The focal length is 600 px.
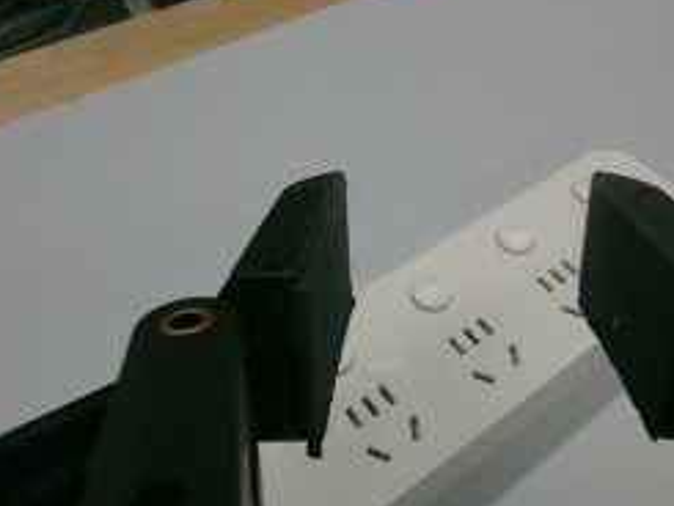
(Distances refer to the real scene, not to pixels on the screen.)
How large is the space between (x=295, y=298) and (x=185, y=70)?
327 millimetres

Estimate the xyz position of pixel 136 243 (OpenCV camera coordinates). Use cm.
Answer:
(-9.1, -0.5, 29.1)

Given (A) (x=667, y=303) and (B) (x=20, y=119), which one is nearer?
(A) (x=667, y=303)

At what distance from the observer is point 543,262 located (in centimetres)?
21.9

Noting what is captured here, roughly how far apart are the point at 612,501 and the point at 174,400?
18.0cm

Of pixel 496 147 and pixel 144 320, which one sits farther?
pixel 496 147

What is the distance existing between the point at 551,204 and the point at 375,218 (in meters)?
0.084

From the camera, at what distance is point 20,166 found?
33.5cm

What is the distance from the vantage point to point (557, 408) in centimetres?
21.4

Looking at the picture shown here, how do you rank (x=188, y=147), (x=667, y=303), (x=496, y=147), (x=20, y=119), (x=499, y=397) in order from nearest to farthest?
1. (x=667, y=303)
2. (x=499, y=397)
3. (x=496, y=147)
4. (x=188, y=147)
5. (x=20, y=119)

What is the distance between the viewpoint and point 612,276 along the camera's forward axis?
92 millimetres

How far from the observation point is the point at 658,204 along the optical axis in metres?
0.089

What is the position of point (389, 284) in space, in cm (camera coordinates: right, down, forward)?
(2.0, 1.2, 22.1)

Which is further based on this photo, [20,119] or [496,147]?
[20,119]

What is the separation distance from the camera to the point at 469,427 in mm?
184

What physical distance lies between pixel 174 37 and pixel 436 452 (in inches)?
13.31

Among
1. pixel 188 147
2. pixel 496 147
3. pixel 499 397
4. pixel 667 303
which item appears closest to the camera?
pixel 667 303

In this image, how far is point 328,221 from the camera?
98mm

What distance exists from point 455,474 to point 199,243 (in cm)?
15.8

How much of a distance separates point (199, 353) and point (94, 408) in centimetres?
1.6

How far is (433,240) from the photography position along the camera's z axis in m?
0.270

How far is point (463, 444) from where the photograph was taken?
0.181 meters

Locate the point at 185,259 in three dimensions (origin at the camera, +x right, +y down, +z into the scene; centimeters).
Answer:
(-6.6, 0.3, 28.1)
